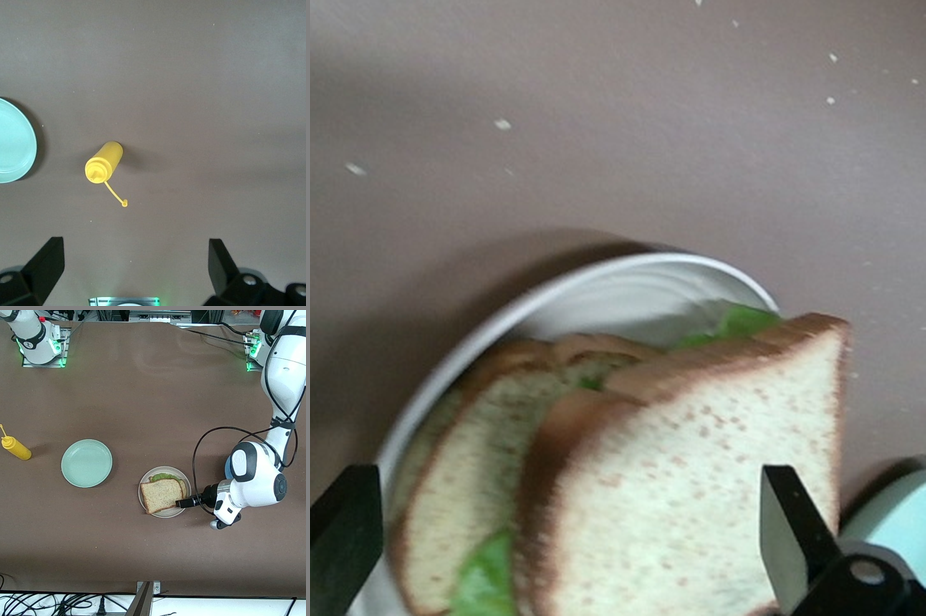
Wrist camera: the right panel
### If I want the fingers aimed exactly at the speckled top bread slice at x=699, y=495, how do I shift them without going forward, in cm? Roughly is fine. Just the number. Positive means right and up.
[+4, -3]

### How far must I push the gripper forward so the fingertips line up with the speckled top bread slice at x=699, y=495, in cm? Roughly is fine. Just the number.
4

